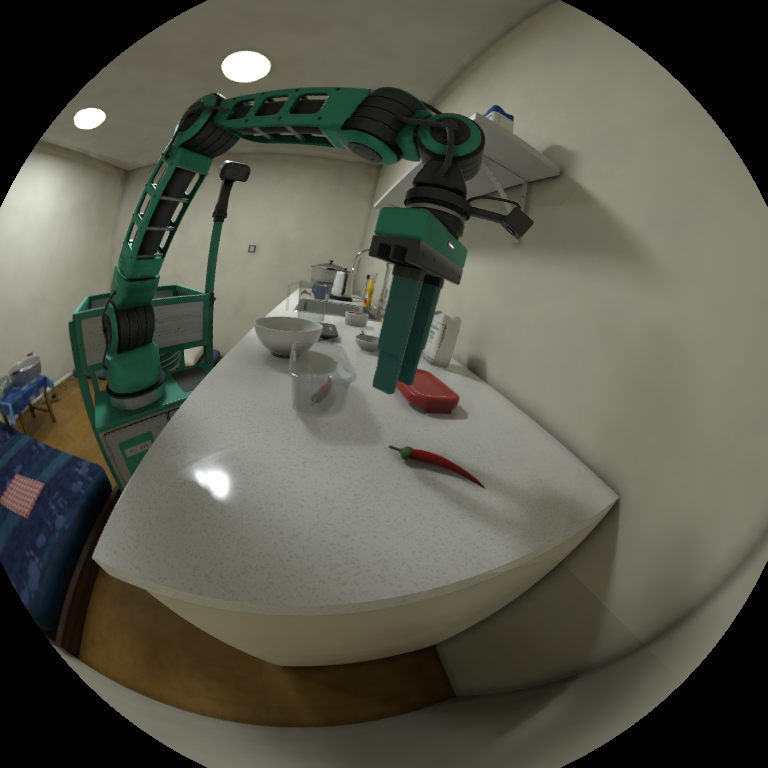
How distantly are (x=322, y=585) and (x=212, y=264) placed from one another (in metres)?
0.87

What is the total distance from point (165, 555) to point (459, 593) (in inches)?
9.81

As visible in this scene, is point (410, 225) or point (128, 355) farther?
point (128, 355)

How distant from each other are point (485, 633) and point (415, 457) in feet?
2.17

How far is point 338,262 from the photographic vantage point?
8.543 ft

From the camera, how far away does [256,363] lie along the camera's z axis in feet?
1.47

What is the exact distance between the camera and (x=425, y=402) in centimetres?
39.7

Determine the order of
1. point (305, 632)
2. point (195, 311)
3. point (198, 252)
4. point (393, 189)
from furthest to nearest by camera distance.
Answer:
point (198, 252)
point (393, 189)
point (195, 311)
point (305, 632)

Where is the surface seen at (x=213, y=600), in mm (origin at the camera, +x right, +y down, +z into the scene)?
(-113, 144, 98)

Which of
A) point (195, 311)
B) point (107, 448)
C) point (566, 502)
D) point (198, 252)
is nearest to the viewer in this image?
point (566, 502)

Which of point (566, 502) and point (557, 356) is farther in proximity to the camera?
point (557, 356)

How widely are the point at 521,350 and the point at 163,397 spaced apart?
34.26 inches

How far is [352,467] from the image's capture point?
256 mm

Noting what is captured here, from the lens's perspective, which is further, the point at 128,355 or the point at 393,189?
the point at 393,189

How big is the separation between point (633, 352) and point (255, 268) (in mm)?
3057

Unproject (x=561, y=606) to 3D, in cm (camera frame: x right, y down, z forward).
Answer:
(34.5, 43.2, 26.9)

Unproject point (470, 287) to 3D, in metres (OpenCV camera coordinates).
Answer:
(0.264, -0.295, 0.709)

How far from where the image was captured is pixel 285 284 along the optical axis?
255.7 centimetres

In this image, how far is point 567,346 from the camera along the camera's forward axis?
39.2cm

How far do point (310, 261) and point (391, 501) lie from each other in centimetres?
284.9

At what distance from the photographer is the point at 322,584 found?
13.3 cm

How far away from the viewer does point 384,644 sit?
28.3 cm

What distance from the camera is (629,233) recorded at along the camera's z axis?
0.23 metres
